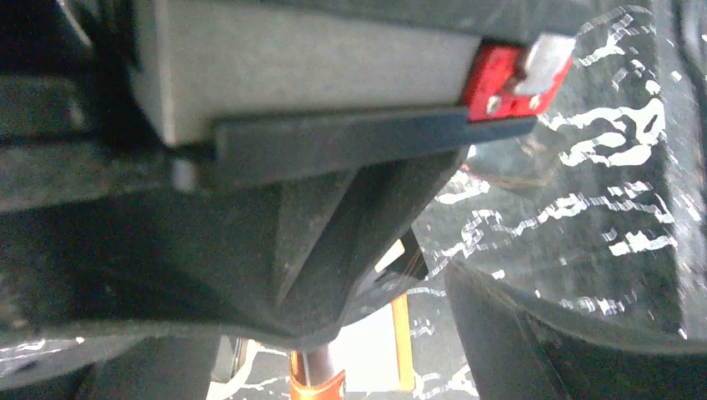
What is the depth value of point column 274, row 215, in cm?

Maybe 6.9 centimeters.

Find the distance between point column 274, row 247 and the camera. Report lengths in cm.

The depth is 7.3 centimeters.

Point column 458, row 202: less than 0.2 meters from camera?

no

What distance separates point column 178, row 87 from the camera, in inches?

It's 1.1 inches away.

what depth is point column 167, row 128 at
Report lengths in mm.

It's about 29 millimeters away.

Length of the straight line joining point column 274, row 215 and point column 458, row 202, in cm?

That's roughly 21.7 centimeters.

